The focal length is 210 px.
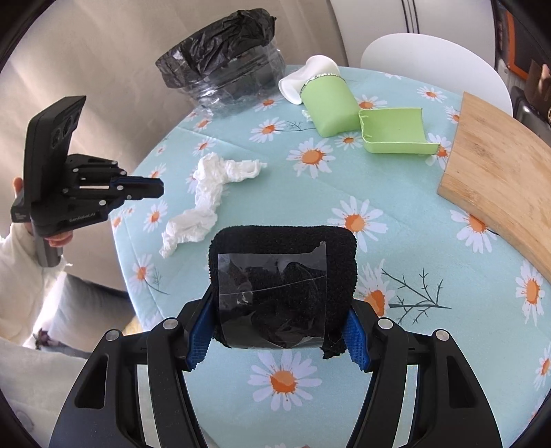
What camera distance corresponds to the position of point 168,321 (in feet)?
0.241

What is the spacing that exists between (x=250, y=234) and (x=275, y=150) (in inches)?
8.31

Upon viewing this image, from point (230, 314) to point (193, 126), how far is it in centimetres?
47.1

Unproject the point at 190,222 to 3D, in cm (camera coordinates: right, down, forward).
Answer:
(-10.5, -0.9, 25.2)

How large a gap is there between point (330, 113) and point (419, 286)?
21.2 cm

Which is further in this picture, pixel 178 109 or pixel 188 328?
pixel 178 109

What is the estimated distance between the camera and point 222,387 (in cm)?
15.5

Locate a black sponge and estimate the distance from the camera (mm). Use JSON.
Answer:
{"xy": [282, 248], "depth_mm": 90}

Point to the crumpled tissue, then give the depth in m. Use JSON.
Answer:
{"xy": [207, 193], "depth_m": 0.265}

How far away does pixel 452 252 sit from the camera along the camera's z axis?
0.447ft

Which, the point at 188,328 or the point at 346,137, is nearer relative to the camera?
the point at 188,328

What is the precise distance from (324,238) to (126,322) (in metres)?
0.886

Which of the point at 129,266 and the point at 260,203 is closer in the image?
the point at 260,203

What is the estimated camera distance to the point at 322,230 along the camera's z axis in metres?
0.092

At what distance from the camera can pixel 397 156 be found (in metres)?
0.200

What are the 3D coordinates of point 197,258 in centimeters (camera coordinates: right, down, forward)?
(-9.1, 3.4, 23.6)

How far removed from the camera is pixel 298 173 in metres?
0.239

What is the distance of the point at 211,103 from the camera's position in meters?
0.331

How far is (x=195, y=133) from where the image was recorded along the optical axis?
401 mm
